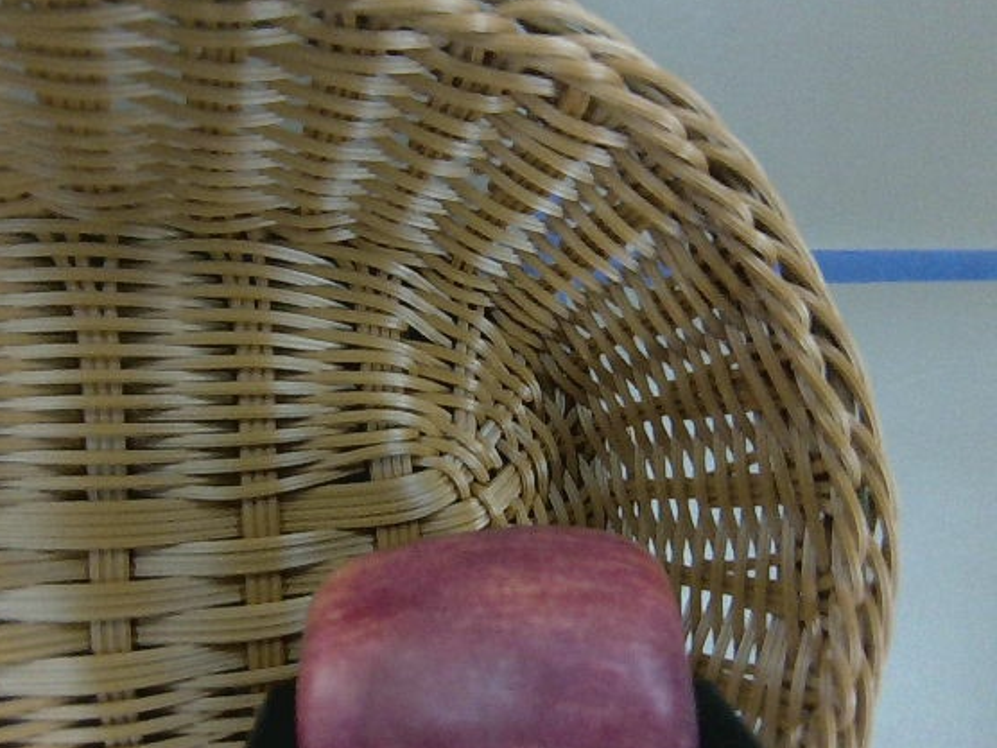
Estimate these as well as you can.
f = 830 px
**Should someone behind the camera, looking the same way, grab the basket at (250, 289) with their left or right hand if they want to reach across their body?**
Right

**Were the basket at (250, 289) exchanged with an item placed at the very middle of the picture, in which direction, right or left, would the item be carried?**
Left

